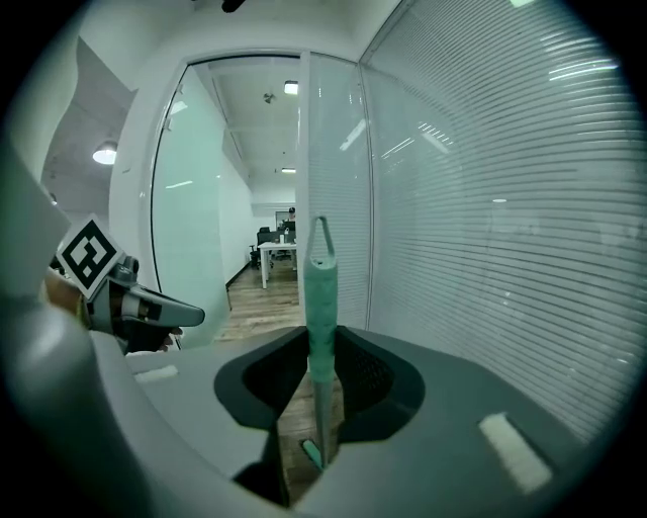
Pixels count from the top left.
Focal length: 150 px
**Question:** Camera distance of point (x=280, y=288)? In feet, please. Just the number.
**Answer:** 8.8

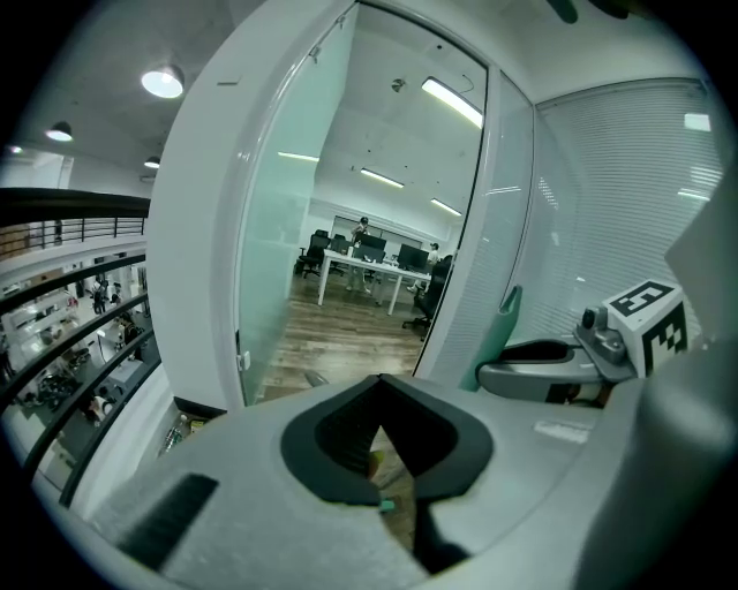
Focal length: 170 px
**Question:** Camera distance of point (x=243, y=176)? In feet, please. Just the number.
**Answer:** 1.4

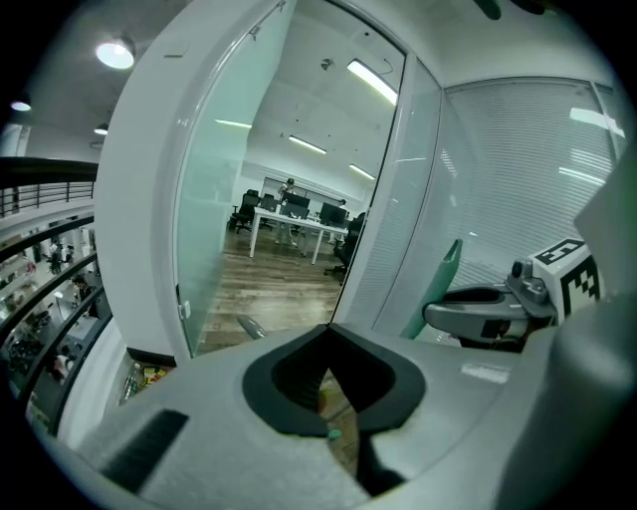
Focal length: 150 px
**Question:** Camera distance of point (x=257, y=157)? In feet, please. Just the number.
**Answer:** 13.1

